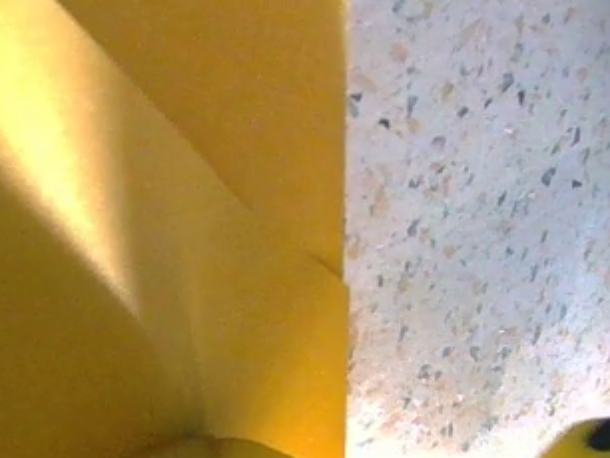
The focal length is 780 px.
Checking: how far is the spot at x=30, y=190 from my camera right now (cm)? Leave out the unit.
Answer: 6
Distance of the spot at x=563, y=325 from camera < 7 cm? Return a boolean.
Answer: False
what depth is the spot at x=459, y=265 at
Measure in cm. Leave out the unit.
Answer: 13
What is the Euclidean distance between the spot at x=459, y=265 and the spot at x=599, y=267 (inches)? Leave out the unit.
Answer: 2
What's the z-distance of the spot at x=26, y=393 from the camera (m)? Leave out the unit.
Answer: 0.07
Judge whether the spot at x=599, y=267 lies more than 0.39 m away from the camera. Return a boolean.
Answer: False
